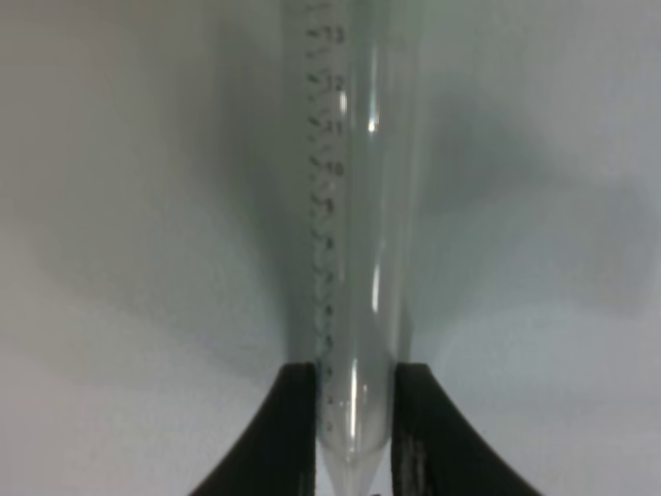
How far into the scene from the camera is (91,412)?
13.1 centimetres

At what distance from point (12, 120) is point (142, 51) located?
26mm

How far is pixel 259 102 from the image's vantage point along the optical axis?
0.106 m

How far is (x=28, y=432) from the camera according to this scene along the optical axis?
0.438ft

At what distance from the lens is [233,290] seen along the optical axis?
0.120 metres

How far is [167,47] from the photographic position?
103 mm

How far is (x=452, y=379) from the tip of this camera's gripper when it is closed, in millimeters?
23

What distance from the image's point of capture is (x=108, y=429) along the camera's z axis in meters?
0.133

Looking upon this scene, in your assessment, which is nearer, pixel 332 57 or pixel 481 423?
pixel 332 57

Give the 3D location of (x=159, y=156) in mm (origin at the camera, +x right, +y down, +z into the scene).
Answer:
(-30, -16, 110)

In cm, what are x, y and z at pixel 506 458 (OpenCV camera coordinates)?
(3.7, 4.4, 13.4)

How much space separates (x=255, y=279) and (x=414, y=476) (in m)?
0.046

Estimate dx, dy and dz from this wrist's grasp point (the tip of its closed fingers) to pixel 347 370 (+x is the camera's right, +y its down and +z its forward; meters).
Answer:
(0.000, -0.006, 0.006)

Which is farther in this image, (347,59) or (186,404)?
(186,404)

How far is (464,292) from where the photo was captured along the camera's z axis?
119 mm

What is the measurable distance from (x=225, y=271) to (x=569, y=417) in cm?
7.6

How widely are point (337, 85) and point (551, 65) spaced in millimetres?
35

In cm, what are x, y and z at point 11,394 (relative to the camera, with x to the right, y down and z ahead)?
(-6.6, 3.0, 13.0)

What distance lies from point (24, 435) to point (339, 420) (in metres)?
0.067

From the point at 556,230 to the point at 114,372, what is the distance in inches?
3.54

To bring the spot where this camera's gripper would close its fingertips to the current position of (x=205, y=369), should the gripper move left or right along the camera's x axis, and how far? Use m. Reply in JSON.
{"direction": "left", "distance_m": 0.028}

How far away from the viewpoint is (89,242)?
0.116m

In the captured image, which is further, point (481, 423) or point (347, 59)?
point (481, 423)

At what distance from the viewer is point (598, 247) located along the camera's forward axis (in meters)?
0.116

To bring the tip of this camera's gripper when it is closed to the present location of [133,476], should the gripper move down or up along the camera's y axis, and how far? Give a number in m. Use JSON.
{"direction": "down", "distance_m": 0.020}
